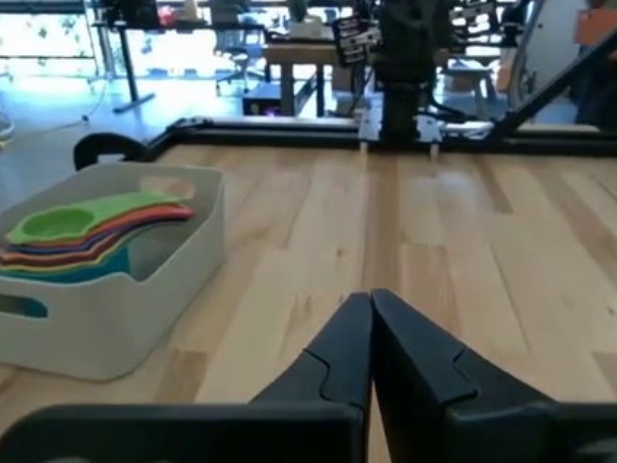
**How far away does pixel (296, 47) sit from the point where this was shot? Report lengths in m.**
2.26 m.

**Along the viewing direction, how far away is pixel (262, 8)? Report lengths in m.**
3.53 m.

**What's the z-distance of pixel (235, 35) from the camera? Report lengths in m.**
3.67 m.

**How far off is pixel (86, 57) from pixel (446, 18)? Report lengths in m.**
3.94 m.

**Looking at this photo, is pixel (45, 48) or pixel (446, 18) farther from where the picture was taken?**
Pixel (45, 48).

**Estimate the distance that separates pixel (296, 47) and pixel (45, 48). Report lengths in m.**
2.60 m.

**Calculate the distance from pixel (235, 35) to pixel (262, 8). Report lengths in m.**
0.31 m.

**distance from camera to pixel (176, 108)? Report lengths in m.**
3.41 m.

